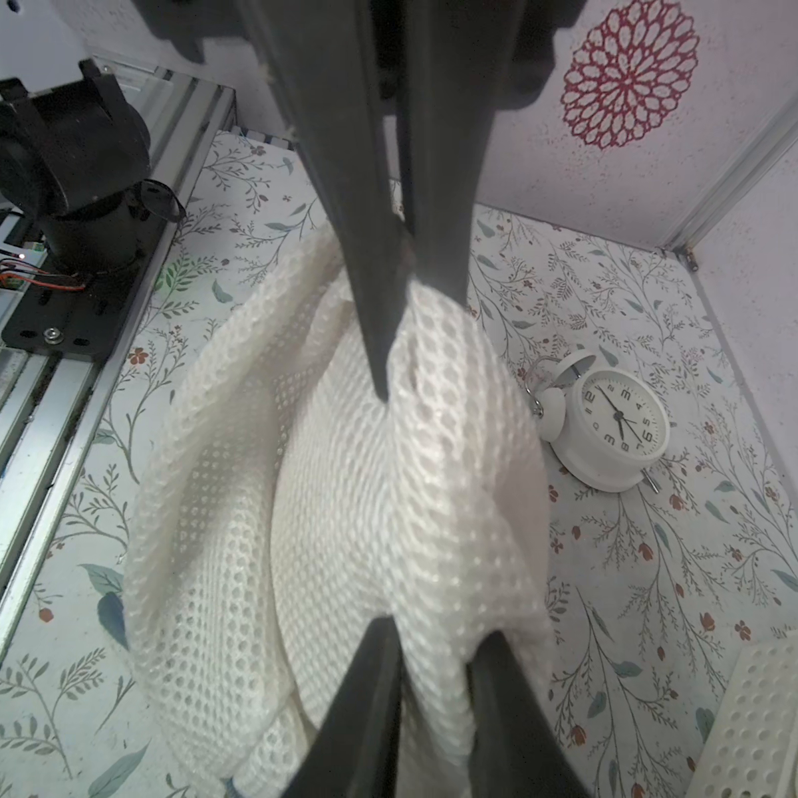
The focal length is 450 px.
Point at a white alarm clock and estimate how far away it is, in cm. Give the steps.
Position in the image: (618, 420)
Opposite edges: (567, 469), (648, 386)
Size in the image = √((648 - 567)² + (469 - 386)²) = 116 px
Actual size ≈ 12.3 cm
Depth = focal length × actual size / size in the image = 450 × 12.3 / 116 = 47.7 cm
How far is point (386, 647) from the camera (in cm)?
8.2
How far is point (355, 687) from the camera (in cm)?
7.3
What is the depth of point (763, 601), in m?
0.44
